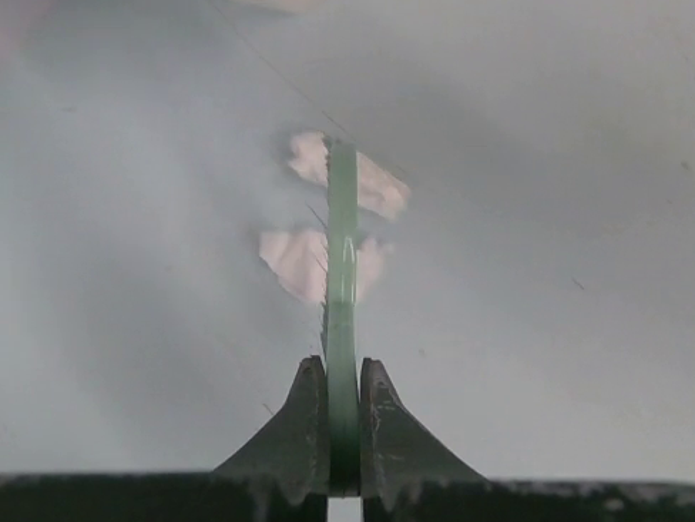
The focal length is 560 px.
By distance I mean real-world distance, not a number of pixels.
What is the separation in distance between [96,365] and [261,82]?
264 millimetres

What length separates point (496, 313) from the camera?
0.388m

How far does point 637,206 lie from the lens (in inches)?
14.68

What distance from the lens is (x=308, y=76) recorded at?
0.429 m

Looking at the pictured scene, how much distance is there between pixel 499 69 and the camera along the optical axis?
0.398 m

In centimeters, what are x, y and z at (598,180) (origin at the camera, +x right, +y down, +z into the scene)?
(17.1, -5.5, 37.9)

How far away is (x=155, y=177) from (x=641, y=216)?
1.188ft

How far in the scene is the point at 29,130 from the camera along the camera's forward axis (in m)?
0.480

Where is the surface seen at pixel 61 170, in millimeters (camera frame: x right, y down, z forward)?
(-239, -75, 471)

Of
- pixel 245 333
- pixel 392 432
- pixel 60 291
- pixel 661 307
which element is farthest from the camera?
pixel 60 291

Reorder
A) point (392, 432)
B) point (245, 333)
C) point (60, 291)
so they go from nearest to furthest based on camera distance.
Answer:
point (392, 432), point (245, 333), point (60, 291)

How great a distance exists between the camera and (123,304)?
1.481 ft

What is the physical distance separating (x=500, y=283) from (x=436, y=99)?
140 millimetres

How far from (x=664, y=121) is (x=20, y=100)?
505mm

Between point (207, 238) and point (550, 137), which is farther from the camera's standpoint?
point (207, 238)

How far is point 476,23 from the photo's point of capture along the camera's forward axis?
404 mm

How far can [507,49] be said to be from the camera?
39.8 cm

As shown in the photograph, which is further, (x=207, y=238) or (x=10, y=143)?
(x=10, y=143)

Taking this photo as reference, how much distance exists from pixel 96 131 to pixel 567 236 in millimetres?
379

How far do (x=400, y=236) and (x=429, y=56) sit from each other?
132 millimetres

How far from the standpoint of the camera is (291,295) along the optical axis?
0.421 meters

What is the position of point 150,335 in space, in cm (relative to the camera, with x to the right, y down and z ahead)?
(-15.8, 6.0, 44.4)
